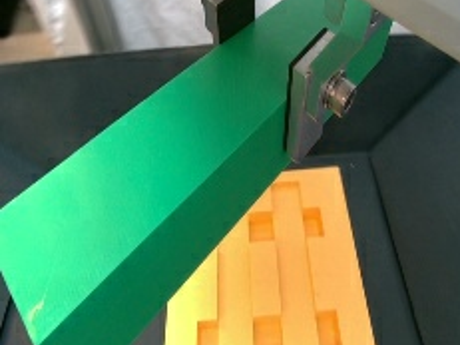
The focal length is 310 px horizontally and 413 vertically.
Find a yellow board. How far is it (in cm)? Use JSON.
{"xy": [273, 328], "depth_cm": 35.8}
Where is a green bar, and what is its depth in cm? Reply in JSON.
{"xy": [100, 246], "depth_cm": 9.8}
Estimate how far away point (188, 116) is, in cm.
12.8
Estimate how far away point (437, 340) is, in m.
0.365
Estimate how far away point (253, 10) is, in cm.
16.1
